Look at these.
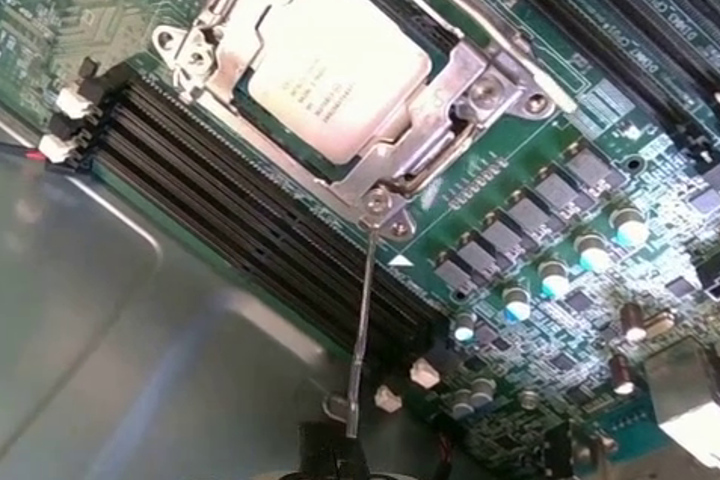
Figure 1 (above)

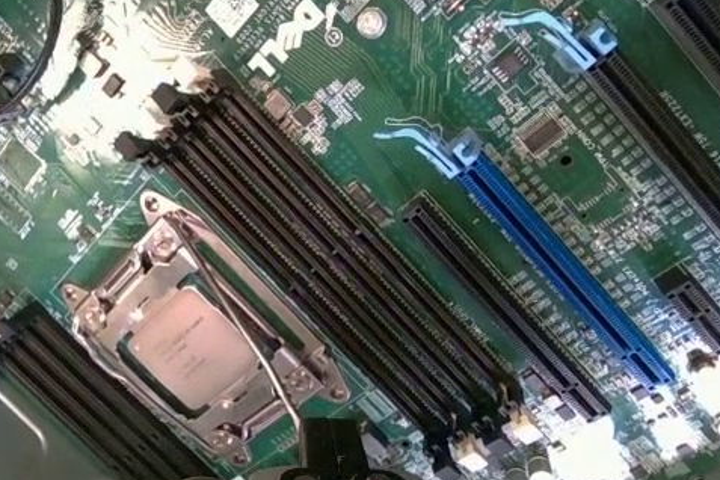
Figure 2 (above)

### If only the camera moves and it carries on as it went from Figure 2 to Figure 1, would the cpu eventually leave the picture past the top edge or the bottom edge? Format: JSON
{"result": "the top edge"}

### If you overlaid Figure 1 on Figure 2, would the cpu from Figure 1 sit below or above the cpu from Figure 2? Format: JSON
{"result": "above"}

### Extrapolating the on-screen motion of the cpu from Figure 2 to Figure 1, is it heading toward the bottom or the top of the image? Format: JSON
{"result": "the top"}

